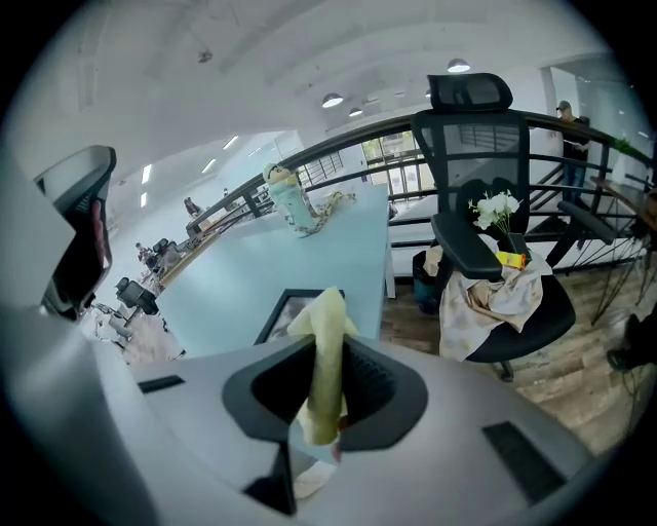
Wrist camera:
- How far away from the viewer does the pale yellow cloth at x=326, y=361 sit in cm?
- ~8.5 cm
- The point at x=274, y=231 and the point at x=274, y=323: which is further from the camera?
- The point at x=274, y=231
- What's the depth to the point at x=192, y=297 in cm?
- ~42.8 cm
